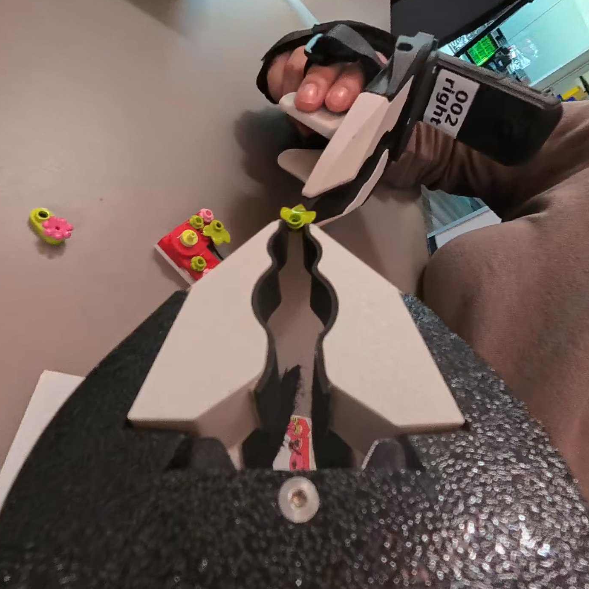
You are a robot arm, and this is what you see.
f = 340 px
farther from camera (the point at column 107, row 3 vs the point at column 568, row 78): point at column 568, row 78
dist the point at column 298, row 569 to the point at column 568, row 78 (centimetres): 379.3
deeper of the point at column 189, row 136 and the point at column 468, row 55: point at column 468, row 55
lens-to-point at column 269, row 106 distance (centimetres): 27.4
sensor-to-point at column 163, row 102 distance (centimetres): 19.9
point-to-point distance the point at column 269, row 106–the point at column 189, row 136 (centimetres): 10.2
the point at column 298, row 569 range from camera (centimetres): 4.7
